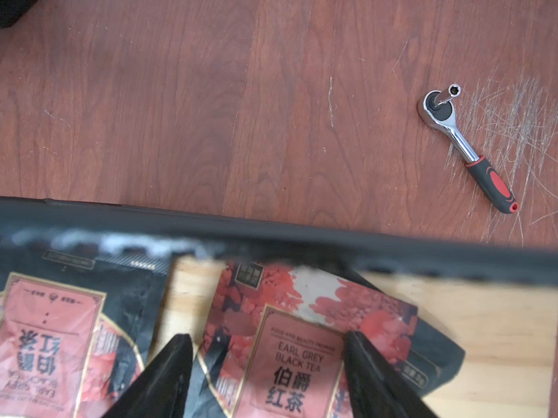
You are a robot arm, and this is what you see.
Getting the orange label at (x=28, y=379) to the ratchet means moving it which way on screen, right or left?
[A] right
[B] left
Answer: A
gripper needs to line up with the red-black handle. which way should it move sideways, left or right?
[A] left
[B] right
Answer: B
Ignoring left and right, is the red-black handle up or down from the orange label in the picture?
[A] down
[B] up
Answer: B
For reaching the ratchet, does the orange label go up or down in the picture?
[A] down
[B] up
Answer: B
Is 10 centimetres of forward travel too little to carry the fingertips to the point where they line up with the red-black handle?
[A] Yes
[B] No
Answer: A
